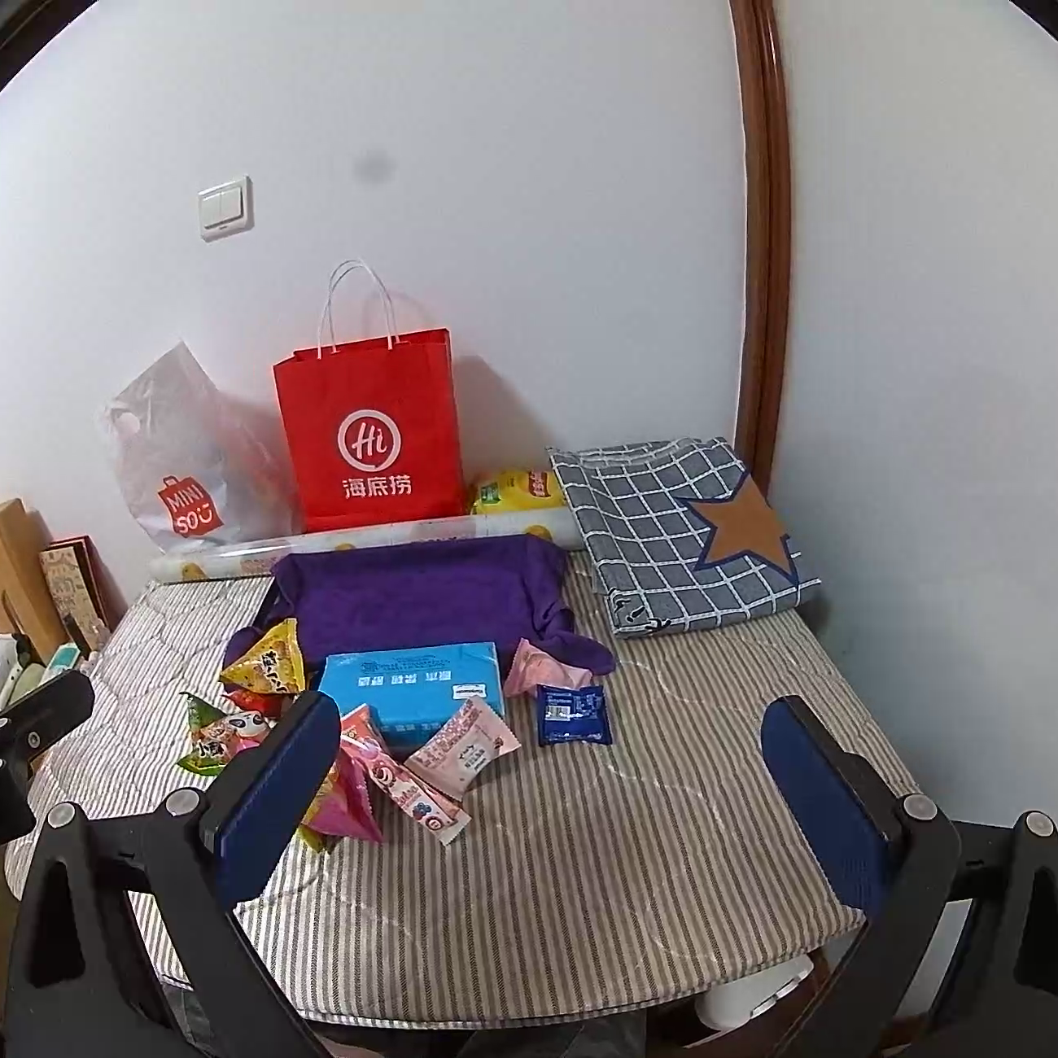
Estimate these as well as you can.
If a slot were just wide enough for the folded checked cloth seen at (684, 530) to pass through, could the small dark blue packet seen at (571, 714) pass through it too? Yes.
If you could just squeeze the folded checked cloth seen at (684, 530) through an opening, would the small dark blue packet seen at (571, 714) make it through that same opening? Yes.
